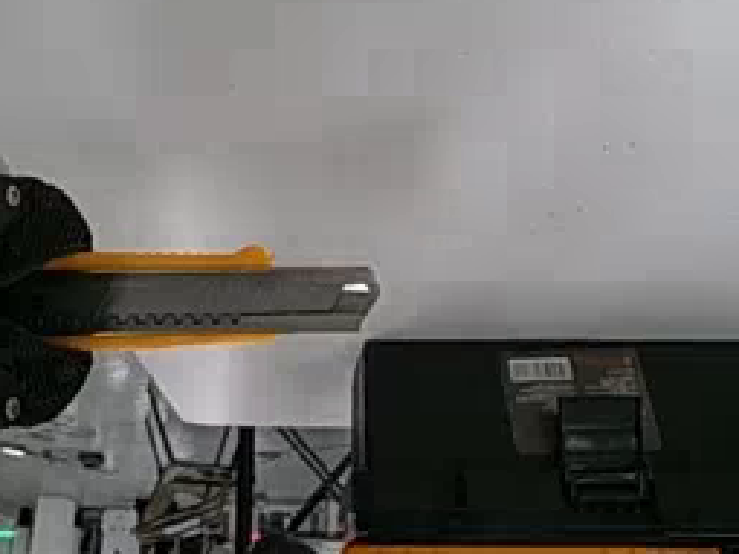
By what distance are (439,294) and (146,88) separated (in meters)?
0.250

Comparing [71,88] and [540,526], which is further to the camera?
[540,526]

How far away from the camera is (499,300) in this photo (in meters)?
0.451

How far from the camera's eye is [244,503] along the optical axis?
169.9cm

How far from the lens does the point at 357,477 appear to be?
450 millimetres

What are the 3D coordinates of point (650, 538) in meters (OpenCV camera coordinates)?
(0.259, 0.244, 0.611)

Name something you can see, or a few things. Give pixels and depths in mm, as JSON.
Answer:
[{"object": "cutter", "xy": [181, 300], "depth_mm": 186}, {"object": "toolbox", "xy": [456, 433], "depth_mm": 475}]

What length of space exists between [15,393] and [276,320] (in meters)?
0.078

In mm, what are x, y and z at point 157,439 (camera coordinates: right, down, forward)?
(-1345, 1034, 3827)

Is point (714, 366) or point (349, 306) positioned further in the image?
point (714, 366)

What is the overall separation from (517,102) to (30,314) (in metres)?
0.203

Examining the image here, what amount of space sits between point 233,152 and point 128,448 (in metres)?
4.742

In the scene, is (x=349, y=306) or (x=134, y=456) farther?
(x=134, y=456)

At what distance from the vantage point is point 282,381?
24.01 inches

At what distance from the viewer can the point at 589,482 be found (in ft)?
1.508

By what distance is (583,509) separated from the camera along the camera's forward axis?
0.457m

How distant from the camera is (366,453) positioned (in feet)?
1.512

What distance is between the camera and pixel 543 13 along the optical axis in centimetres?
22.9
